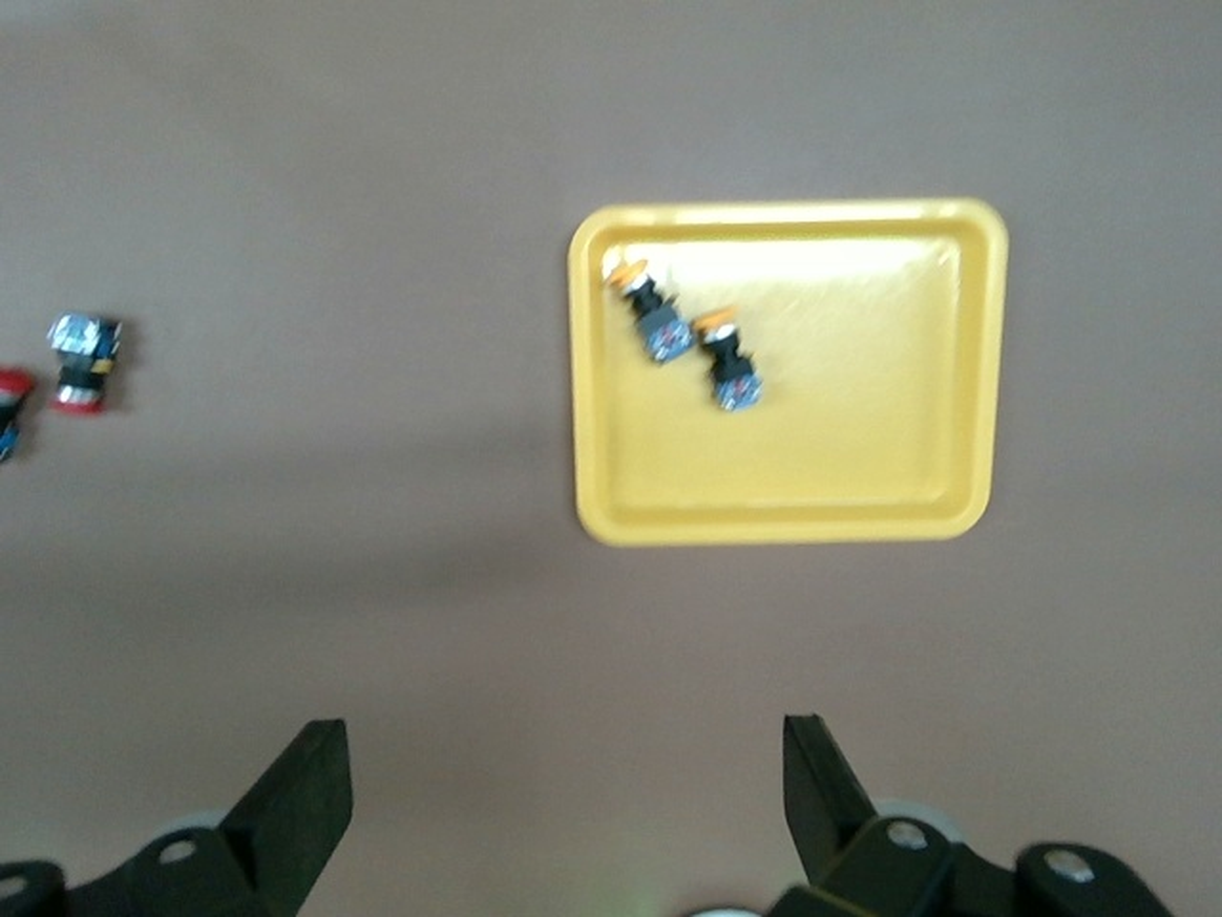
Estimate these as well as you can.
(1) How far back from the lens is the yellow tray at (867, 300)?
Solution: Depth: 58.8 centimetres.
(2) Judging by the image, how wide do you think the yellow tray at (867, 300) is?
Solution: Around 33.3 centimetres, I'd say.
